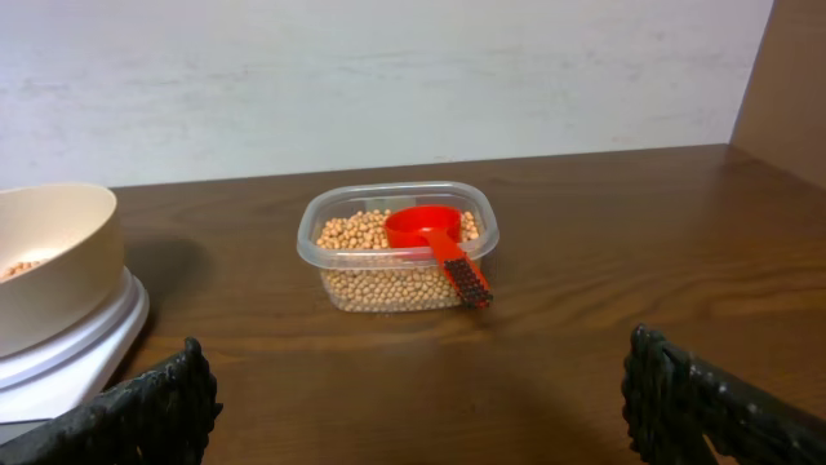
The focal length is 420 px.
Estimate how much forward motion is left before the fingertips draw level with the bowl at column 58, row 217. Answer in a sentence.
The along-axis distance from the fingertips to the bowl at column 58, row 217 works out to 25.5 cm.
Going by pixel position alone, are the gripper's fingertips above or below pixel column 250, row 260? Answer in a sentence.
The gripper's fingertips appear below pixel column 250, row 260 in the image.
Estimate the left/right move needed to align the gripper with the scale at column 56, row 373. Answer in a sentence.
The horizontal offset in the image from the tool tip to the scale is 24.3 cm left.
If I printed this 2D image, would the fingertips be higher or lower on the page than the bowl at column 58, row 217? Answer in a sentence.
The fingertips are lower in the 2D image.
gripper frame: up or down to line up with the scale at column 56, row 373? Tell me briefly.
Shift down.
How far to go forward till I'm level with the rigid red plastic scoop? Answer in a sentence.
The rigid red plastic scoop lies ahead of the gripper tips, along the gripper axis, by 21.6 cm.
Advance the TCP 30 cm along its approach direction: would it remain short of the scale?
no
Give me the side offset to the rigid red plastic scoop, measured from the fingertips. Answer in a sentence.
Relative to the jaws, the side-to-side position of the rigid red plastic scoop is 2.0 cm right.
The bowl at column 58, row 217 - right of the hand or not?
no
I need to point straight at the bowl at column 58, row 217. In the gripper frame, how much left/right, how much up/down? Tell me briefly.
Shift 30.4 cm left and 6.7 cm down.
